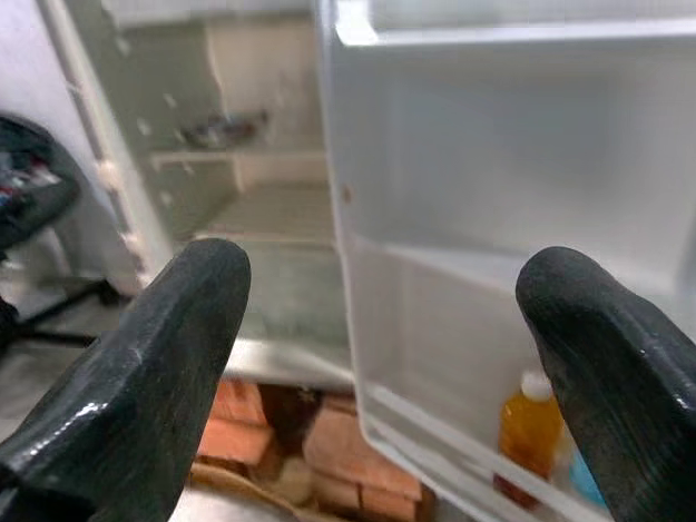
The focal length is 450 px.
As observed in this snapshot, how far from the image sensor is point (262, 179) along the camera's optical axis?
1033 mm

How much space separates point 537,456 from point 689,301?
0.241m

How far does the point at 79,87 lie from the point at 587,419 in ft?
2.508

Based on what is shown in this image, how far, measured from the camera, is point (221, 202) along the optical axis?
3.243 feet

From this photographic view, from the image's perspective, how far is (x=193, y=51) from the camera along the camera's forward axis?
86.9 centimetres

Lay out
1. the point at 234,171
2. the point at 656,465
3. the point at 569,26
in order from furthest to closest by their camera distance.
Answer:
the point at 234,171, the point at 569,26, the point at 656,465

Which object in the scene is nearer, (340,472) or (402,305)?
(402,305)

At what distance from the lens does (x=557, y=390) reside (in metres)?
0.091

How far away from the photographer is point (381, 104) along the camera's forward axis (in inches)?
16.48

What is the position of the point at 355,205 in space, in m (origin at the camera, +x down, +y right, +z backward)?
(-0.060, 0.008, -0.487)

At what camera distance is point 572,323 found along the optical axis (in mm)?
83

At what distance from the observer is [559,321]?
87mm

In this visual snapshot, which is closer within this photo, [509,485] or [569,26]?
[569,26]

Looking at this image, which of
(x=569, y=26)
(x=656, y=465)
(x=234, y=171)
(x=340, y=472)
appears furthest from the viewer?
(x=234, y=171)

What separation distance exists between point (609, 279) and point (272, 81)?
0.926 metres

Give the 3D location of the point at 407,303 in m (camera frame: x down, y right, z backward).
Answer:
(0.050, 0.070, -0.539)

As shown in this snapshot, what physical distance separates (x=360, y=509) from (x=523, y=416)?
1.492ft

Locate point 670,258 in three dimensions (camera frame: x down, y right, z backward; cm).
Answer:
(-0.2, 25.5, -35.4)

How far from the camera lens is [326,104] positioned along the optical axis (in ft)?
1.424

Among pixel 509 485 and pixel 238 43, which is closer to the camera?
pixel 509 485

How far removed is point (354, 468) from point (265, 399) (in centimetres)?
27.6

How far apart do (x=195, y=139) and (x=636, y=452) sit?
0.821 m

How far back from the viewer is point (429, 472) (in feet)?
1.954
